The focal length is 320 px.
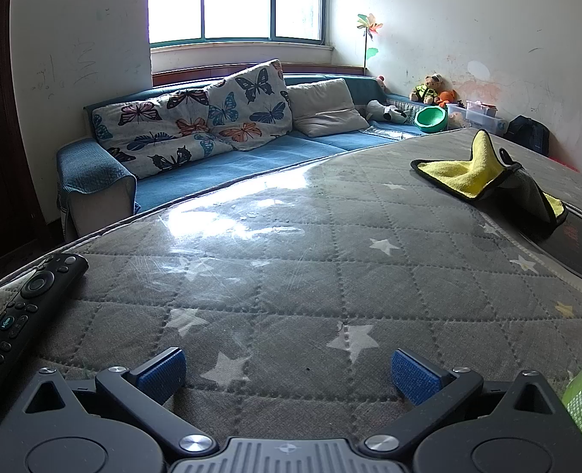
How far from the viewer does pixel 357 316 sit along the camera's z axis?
181 millimetres

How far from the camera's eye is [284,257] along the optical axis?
9.12 inches

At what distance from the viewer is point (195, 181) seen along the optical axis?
3.779 feet

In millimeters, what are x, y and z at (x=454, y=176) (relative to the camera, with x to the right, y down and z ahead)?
(223, -88, 396)

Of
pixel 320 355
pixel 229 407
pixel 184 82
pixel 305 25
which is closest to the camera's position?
pixel 229 407

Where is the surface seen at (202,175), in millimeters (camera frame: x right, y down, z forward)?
(-343, -242, 1213)

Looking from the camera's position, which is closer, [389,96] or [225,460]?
[225,460]

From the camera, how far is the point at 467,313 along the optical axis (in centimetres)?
18.1

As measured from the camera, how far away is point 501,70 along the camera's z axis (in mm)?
1822

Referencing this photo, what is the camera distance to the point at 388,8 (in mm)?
2254

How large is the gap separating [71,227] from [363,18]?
2.855 m

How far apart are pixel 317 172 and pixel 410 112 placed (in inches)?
92.45

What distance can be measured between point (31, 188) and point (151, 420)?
5.742 feet

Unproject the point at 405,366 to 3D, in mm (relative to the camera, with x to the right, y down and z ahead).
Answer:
(50, 55, 124)

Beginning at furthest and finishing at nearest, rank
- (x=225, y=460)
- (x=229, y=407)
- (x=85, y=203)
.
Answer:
(x=85, y=203)
(x=229, y=407)
(x=225, y=460)

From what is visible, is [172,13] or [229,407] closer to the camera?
[229,407]

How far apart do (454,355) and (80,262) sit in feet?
0.846

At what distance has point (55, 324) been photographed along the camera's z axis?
165 mm

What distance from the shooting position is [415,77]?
7.925 feet

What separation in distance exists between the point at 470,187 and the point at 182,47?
95.34 inches

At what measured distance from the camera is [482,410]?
77 mm

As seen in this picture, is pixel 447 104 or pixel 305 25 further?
pixel 305 25

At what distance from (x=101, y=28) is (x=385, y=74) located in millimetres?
2350
